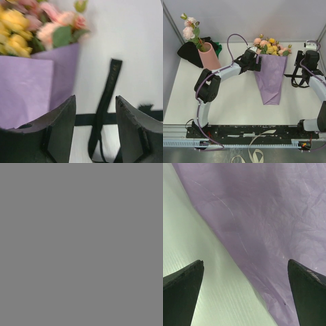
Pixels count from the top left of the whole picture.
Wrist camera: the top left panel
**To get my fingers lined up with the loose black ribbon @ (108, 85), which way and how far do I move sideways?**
2.6 centimetres to the right

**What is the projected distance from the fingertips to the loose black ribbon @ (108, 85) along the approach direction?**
around 11.3 centimetres

